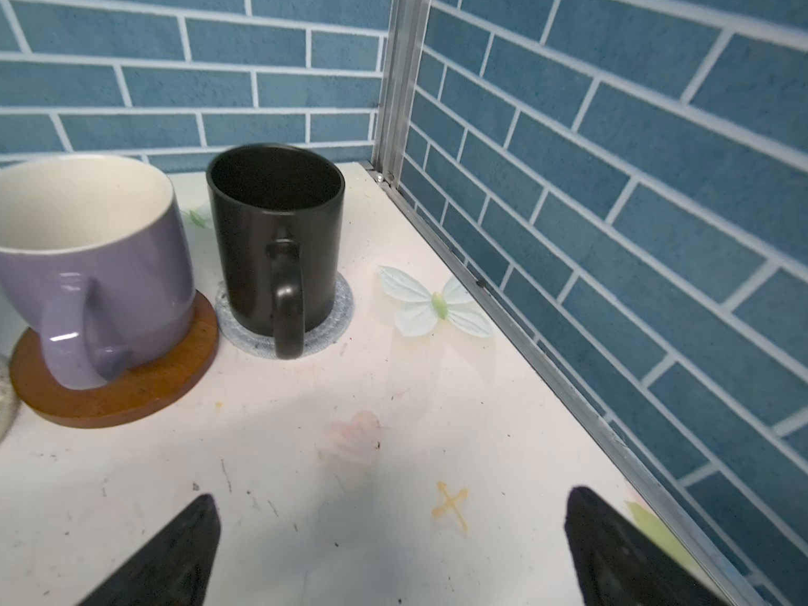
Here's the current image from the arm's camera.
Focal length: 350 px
Input: If the camera image is displayed rotated a half-turn, which side, right or left, would the pale woven round be on relative to the brown disc?
Output: left
Input: Which side of the photo, bottom or top, should a crop start from so that the pale woven round disappears before the brown disc?
Output: top
Input: If a robot that mixes up left and right were told to grab the one on the right in this view, which of the pale woven round or the lavender cup at pixel [95, 259] would it grab?
Output: the lavender cup
Input: If a grayscale depth render shows close things white and distant things black, which would be whiter, the pale woven round or the lavender cup at pixel [95, 259]?
Output: the lavender cup
Input: If the black cup at pixel [273, 237] tows the brown disc behind it, which way is the pair heading in the image, left or right?
Output: right
Input: If the camera's far clipping plane were pulled steadily inward, which of the pale woven round or the black cup at pixel [273, 237] would get clipped first?
Output: the pale woven round
